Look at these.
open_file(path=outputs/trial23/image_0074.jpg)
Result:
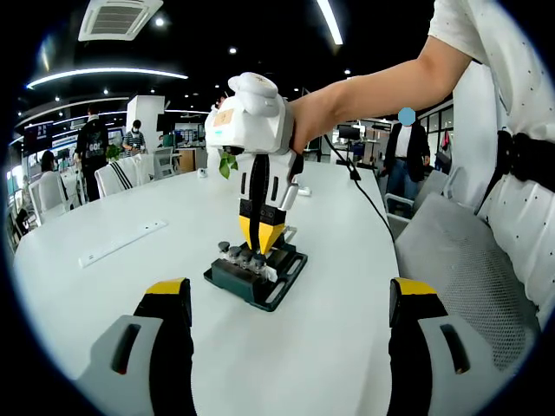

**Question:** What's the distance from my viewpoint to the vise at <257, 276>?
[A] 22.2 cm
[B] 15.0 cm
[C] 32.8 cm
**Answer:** A

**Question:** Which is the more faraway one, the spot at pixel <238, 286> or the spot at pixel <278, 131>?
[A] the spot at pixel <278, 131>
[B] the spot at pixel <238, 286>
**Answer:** B

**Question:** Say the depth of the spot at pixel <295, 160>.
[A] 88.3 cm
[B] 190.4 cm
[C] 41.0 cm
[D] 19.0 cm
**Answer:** D

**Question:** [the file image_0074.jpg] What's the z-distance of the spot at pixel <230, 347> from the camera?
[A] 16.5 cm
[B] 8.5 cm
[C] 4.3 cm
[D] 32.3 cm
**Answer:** A

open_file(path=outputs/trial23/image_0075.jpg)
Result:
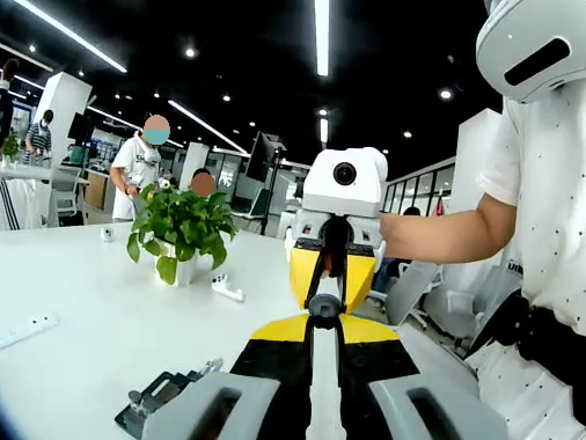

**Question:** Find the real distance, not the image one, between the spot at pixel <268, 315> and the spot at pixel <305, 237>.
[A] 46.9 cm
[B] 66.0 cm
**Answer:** A

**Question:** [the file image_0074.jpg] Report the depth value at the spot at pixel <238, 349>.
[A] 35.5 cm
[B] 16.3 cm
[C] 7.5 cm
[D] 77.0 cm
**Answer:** B

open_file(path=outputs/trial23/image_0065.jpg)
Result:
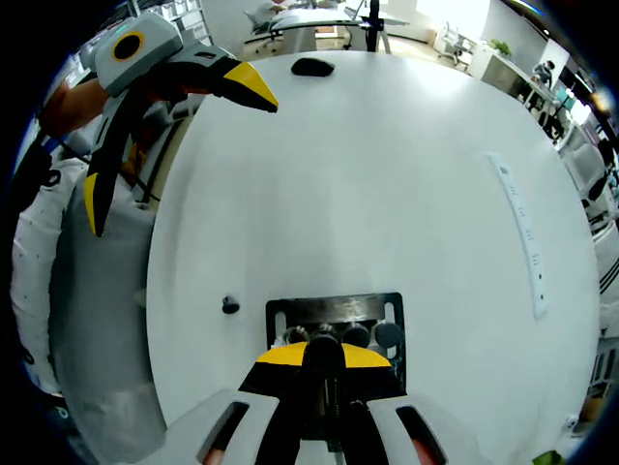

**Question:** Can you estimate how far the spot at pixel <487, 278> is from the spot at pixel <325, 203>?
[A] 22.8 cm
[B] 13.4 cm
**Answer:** A

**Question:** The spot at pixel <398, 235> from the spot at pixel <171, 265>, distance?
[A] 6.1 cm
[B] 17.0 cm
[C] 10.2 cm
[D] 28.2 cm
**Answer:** D

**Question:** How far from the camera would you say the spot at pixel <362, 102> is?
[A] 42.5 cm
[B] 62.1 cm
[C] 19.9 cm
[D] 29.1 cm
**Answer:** D

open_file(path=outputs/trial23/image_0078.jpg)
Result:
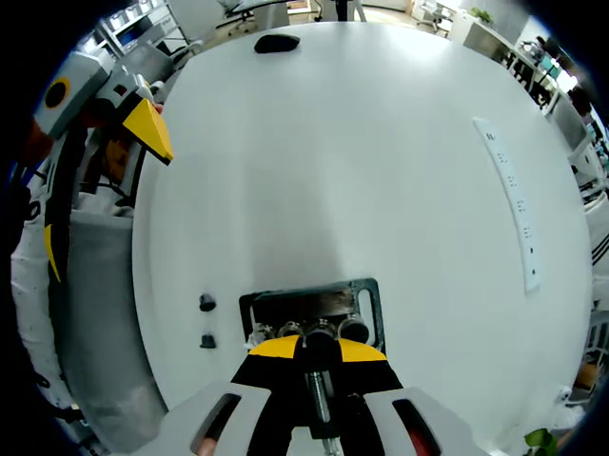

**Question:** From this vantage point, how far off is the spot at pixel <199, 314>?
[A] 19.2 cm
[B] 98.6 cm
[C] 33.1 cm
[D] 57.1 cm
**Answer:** A

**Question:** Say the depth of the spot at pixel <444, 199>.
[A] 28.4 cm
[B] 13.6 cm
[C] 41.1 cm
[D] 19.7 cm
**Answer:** D

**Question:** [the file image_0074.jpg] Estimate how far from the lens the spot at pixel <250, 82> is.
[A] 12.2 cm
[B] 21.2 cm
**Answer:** A

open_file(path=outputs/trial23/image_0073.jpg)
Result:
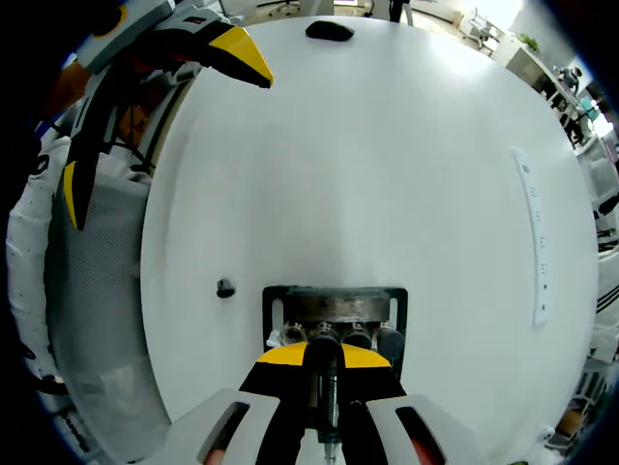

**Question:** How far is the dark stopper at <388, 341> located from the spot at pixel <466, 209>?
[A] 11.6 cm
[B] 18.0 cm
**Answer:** B

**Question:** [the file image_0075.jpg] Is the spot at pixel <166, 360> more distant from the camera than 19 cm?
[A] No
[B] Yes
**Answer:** B

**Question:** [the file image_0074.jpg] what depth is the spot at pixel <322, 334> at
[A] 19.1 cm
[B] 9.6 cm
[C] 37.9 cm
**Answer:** A

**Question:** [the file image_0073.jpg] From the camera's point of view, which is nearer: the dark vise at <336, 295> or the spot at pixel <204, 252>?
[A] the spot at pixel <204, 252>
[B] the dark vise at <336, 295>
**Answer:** B

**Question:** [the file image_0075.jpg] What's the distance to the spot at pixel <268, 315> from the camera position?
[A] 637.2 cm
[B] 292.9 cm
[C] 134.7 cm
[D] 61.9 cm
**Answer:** D

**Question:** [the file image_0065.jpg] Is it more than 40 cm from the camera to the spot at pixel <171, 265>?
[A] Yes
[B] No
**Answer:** B

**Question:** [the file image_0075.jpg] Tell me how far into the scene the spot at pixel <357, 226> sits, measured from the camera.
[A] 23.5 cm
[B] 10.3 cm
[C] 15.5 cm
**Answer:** A

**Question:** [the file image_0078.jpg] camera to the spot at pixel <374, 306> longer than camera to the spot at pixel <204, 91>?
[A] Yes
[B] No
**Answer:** B

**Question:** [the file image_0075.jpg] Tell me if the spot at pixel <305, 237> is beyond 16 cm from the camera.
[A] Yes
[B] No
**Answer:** A

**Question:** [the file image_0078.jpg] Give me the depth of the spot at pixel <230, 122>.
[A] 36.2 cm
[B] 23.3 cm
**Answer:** B

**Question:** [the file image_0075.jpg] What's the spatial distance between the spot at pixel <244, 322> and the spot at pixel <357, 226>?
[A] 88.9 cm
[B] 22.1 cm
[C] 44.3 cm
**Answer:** C

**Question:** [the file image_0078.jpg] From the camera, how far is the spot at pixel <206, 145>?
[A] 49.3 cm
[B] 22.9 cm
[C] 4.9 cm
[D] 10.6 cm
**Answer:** B

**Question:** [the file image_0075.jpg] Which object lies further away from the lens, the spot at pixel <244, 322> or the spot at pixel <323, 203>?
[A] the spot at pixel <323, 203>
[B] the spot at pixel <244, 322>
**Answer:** B

